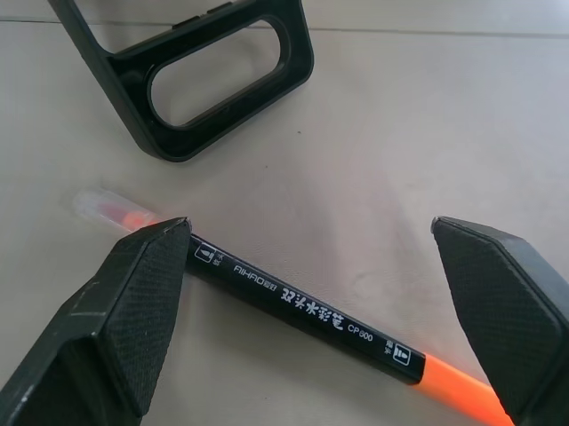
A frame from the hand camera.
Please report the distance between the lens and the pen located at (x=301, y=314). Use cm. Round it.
About 11 cm.
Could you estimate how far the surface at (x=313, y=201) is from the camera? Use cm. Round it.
That's 13 cm.
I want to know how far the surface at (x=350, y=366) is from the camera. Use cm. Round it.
It's 11 cm away.
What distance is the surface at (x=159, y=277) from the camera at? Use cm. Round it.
The camera is 8 cm from the surface at (x=159, y=277).
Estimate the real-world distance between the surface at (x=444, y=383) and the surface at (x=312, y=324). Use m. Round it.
Approximately 0.04 m.
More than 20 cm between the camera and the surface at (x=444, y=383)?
no
